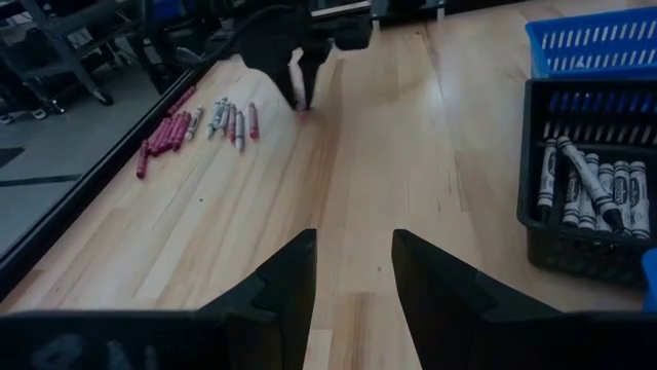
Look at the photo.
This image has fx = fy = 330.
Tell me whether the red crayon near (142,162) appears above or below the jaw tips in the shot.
In the shot, the red crayon near (142,162) is above the jaw tips.

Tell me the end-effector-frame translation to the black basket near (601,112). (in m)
Roughly 0.195 meters to the right, 0.024 meters up and 0.159 meters forward.

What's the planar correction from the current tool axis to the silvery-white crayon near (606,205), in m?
The in-plane displacement from the gripper axis to the silvery-white crayon near (606,205) amounts to 0.161 meters to the right and 0.024 meters down.

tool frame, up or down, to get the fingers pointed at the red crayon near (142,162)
For pointing at the red crayon near (142,162), the required vertical shift in gripper coordinates is down.

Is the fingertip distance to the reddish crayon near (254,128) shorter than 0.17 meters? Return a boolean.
false

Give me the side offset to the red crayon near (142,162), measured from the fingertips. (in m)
Roughly 0.237 meters to the left for the red crayon near (142,162).

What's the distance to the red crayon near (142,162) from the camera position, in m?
It's 0.396 meters away.

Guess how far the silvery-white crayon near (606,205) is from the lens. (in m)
Approximately 0.204 meters.

